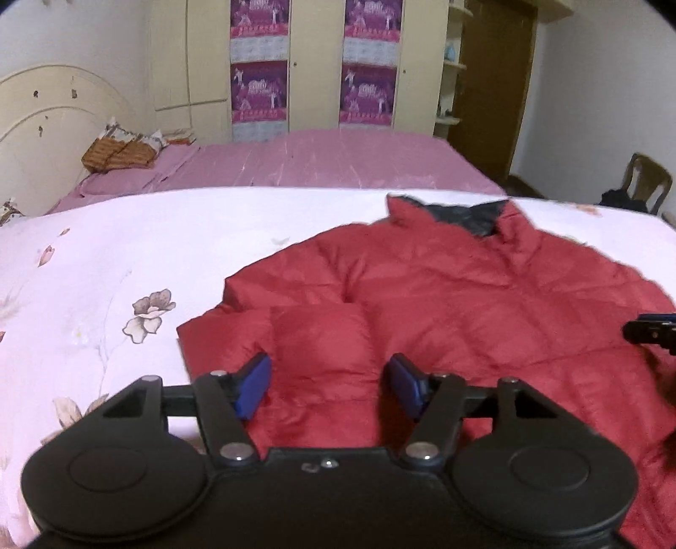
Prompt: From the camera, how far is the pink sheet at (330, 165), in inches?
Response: 44.0 inches

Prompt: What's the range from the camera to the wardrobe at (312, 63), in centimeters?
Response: 161.4 centimeters

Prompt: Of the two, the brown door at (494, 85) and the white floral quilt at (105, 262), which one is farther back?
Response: The brown door

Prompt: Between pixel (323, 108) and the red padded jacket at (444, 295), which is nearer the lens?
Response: The red padded jacket at (444, 295)

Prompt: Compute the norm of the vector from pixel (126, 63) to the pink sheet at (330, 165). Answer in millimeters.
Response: 1374 millimeters

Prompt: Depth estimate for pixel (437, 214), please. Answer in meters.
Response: 0.278 meters

